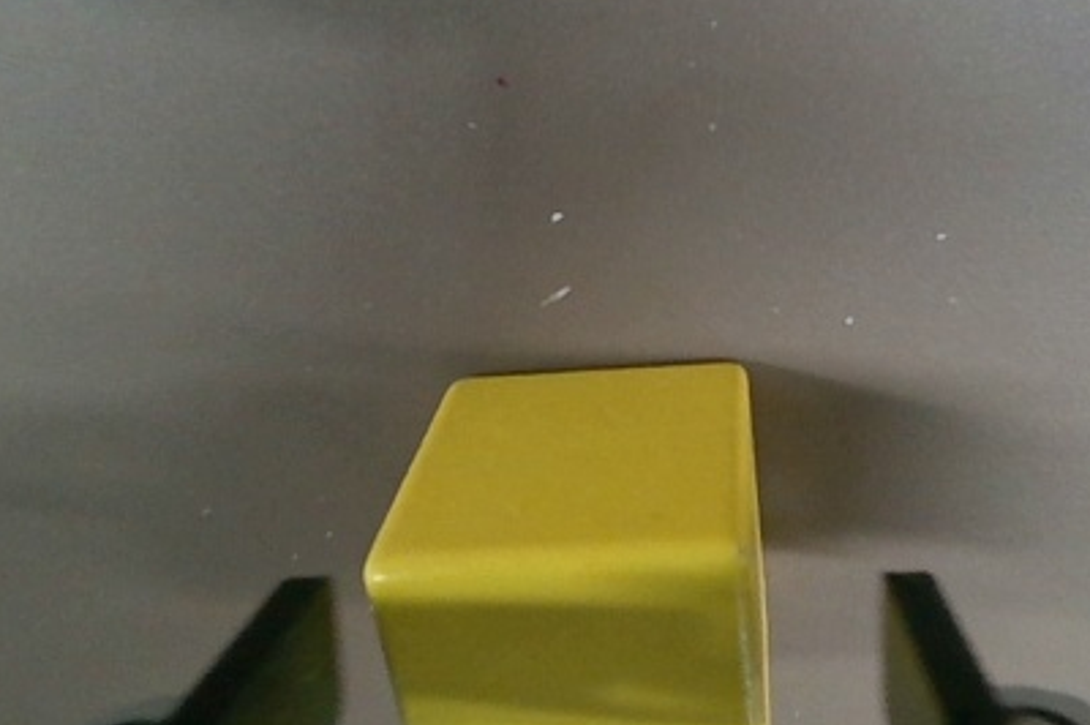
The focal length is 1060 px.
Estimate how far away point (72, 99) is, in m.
0.174
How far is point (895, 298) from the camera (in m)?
0.179
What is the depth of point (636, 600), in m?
0.140
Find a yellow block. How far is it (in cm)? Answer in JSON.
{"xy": [568, 554], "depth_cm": 14.1}
